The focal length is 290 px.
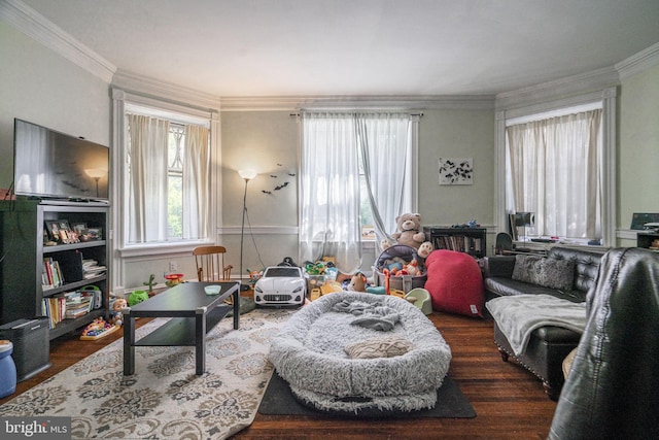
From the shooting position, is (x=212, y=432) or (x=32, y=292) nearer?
(x=212, y=432)

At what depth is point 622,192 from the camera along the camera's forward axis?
3475 mm

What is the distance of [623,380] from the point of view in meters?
0.55

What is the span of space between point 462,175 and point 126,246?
472 centimetres

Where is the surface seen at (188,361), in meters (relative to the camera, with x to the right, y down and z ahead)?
(-1.05, 1.05, 2.17)

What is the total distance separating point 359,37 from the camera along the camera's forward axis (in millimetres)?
2881

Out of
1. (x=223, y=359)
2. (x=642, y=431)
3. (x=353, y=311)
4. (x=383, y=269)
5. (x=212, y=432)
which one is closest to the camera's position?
(x=642, y=431)

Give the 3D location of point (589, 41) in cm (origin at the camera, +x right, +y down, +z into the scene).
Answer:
(265, -182, 297)

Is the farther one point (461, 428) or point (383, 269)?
point (383, 269)

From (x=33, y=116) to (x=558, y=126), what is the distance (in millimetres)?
5973

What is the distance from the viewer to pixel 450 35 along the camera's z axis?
2840 millimetres

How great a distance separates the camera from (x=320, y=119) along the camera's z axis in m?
4.36

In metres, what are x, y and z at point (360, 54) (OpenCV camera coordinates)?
(0.34, -1.82, 3.19)

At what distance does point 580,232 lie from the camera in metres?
3.79

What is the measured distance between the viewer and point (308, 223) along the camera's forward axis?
14.3 feet

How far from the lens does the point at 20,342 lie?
6.38 feet

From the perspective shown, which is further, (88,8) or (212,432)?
(88,8)

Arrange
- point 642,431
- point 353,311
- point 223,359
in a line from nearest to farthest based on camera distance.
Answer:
point 642,431 → point 223,359 → point 353,311

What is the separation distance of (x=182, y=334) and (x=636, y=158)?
499cm

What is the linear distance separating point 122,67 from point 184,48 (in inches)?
41.8

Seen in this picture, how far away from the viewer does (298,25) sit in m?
2.69

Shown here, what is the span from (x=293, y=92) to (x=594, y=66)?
12.3ft

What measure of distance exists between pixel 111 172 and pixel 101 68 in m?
1.19
